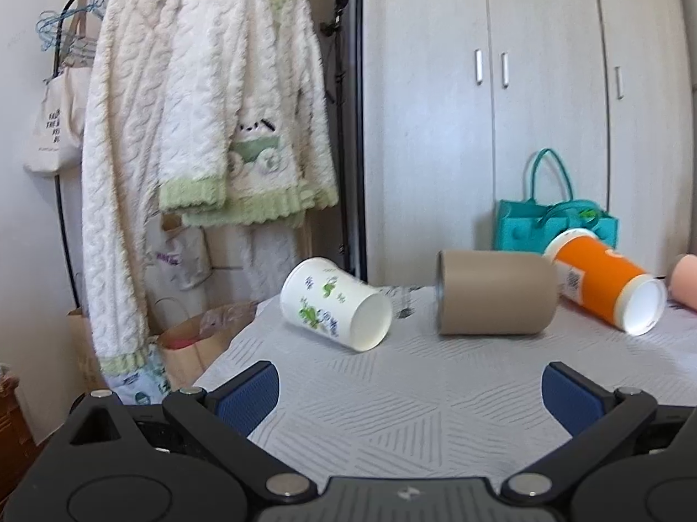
Q1. In a re-render with exponential distance fog, which would show weaker contrast, the orange cup near 605,283 or the teal handbag?
A1. the teal handbag

Q2. Imagine arms parked at each side of the frame. Which arm, left or right, would need to stretch more to reach the orange cup near 605,283?
A2. left

Q3. If a photographer sorted just the white cup near 322,298 and the teal handbag into near and far layers, would the white cup near 322,298 go in the background or the foreground?
A3. the foreground

Q4. Was the camera aimed too far right to have the teal handbag centred?
A4. no

Q5. Were this image turned on its side clockwise, would the teal handbag be shown below or above the white cup near 322,298?
A5. below

Q6. When swapping the orange cup near 605,283 and the white cup near 322,298, which object travels toward the left of the frame: the white cup near 322,298 or the orange cup near 605,283?
A6. the orange cup

